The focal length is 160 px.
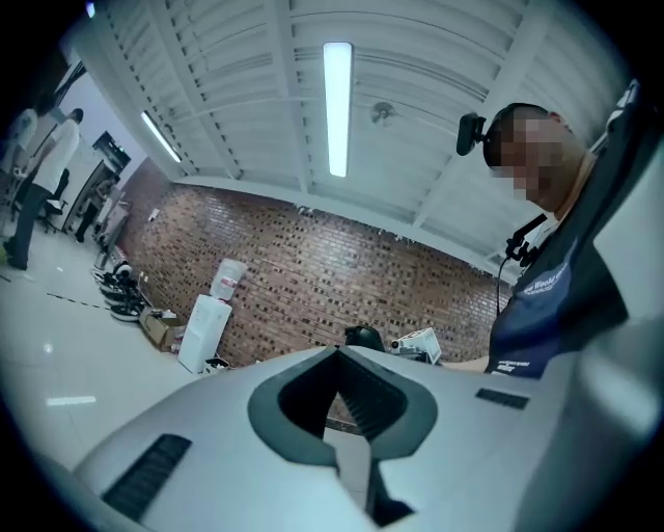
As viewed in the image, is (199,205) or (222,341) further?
(199,205)

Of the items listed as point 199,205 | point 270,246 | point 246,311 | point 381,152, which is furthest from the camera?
point 199,205

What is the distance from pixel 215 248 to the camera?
1944 millimetres

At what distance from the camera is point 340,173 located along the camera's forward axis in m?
1.477

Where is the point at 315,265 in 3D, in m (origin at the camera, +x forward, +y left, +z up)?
(1.880, 0.231, 0.023)

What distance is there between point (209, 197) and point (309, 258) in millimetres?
2315

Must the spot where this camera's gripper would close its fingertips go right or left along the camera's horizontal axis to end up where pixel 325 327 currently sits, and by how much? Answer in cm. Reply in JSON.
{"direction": "left", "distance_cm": 11.6}

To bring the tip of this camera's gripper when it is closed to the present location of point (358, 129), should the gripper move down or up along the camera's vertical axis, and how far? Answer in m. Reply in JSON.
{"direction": "up", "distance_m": 1.487}

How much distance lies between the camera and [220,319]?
1490mm

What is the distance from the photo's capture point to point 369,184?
1970mm

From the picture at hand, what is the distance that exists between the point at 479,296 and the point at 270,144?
12.016 ft

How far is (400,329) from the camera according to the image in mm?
1651

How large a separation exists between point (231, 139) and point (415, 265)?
10.767 feet

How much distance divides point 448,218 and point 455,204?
29.3cm

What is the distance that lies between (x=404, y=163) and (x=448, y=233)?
134.8 cm

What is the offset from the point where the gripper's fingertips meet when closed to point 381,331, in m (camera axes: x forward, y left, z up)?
(1.537, -0.507, -0.668)

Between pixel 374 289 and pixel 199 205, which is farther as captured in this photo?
pixel 199 205

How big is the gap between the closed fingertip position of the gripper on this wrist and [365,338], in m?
0.159

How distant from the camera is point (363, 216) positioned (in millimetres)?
2116

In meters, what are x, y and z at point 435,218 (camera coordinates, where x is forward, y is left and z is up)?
(2.035, -1.472, 0.718)

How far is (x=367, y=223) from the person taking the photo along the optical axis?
2.081m

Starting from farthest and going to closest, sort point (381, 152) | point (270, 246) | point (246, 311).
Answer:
point (270, 246) → point (246, 311) → point (381, 152)

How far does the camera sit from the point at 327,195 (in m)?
2.283

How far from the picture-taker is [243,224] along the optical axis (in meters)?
2.066

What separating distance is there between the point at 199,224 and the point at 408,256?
3241 mm

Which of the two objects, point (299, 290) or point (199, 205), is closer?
point (299, 290)

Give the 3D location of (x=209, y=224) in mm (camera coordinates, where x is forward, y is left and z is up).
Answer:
(2076, 2012, 679)
